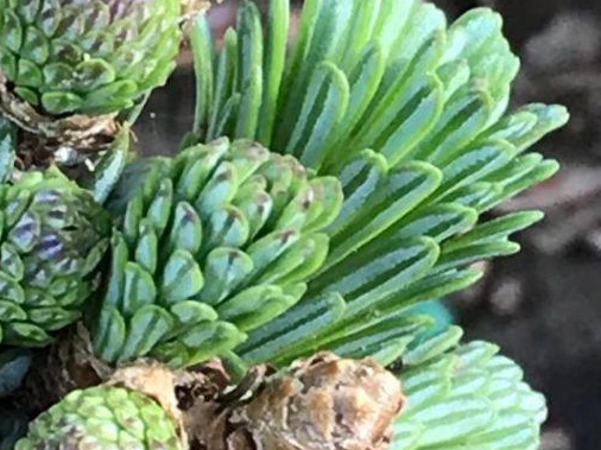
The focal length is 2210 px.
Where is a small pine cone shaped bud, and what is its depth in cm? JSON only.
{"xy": [208, 252], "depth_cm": 13.5}
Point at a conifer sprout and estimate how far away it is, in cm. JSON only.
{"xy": [378, 147], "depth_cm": 15.1}
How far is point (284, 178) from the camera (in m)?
0.13
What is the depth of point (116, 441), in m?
0.13
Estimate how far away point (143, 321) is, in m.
0.14
